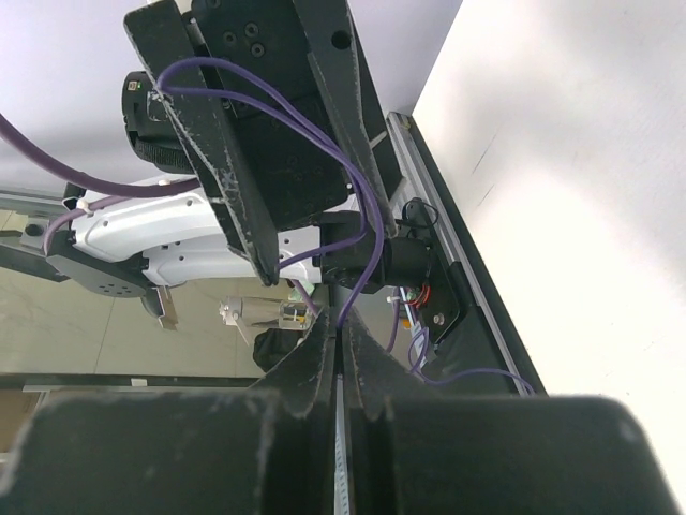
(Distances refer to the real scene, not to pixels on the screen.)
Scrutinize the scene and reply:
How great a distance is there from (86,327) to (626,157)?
2.061 m

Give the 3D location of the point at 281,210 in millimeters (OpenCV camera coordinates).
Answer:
(-29, -24, 192)

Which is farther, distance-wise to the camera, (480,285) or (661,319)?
(480,285)

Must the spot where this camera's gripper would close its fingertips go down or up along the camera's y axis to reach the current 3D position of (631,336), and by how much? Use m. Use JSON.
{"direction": "down", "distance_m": 0.031}

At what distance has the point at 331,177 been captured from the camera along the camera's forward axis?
19.1 cm

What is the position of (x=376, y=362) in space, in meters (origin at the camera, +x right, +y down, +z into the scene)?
(0.007, 0.022, 0.092)

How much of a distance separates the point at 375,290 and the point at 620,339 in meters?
0.277

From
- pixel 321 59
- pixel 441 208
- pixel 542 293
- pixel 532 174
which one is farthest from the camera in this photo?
pixel 441 208

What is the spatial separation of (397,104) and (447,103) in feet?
0.603

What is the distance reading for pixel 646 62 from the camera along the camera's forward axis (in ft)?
0.939

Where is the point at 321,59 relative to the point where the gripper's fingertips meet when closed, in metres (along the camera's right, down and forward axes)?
(-0.007, -0.091, 0.001)

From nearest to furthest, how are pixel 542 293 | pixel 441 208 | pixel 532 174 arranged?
pixel 542 293, pixel 532 174, pixel 441 208

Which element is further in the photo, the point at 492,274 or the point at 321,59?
the point at 492,274

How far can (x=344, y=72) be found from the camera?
0.489 feet

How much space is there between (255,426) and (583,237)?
0.348m

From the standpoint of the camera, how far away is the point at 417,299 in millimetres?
537

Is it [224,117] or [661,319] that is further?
[661,319]

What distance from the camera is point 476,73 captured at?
1.599 feet

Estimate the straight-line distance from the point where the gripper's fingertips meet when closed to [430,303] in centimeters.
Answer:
37.8

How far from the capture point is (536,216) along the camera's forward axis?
1.217 ft

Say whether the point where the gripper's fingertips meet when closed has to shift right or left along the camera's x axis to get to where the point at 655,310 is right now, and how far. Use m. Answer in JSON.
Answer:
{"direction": "right", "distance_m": 0.199}

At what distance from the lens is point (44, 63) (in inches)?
22.32

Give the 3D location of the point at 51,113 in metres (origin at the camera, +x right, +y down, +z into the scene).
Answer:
(-0.450, -0.231, 0.637)

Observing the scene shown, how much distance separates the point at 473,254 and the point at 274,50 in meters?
0.342

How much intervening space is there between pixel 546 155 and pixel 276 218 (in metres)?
0.283

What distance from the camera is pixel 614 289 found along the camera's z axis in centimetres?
29.2

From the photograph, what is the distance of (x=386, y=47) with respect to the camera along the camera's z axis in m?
0.639
